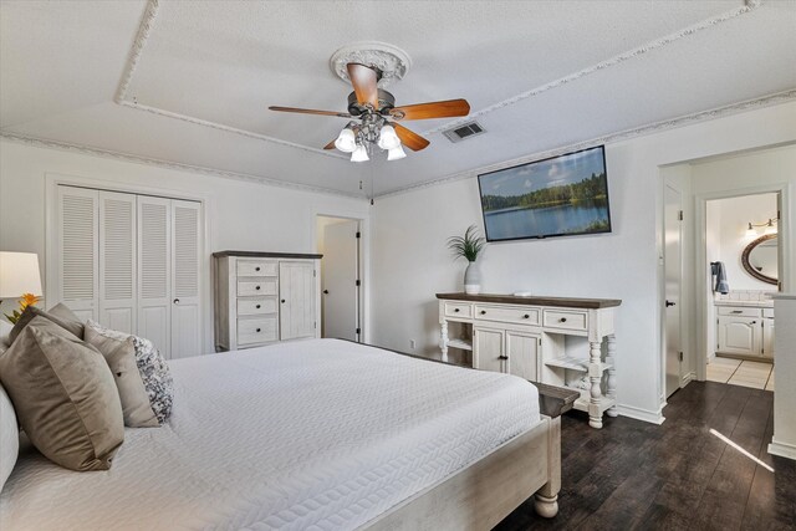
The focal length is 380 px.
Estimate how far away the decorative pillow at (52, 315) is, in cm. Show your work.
Edge pixels: (13, 325), (84, 324)
Physical span ≈ 26.4 cm
Apparent span = √((84 - 13)² + (325 - 324)²) = 71 px
Depth = focal length × physical span / apparent span = 380 × 26.4 / 71 = 141.3 cm
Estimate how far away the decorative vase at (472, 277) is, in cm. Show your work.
Edge pixels: (472, 261), (472, 294)
Physical span ≈ 34.4 cm
Apparent span = 294 - 261 = 33 px
Depth = focal length × physical span / apparent span = 380 × 34.4 / 33 = 396.1 cm
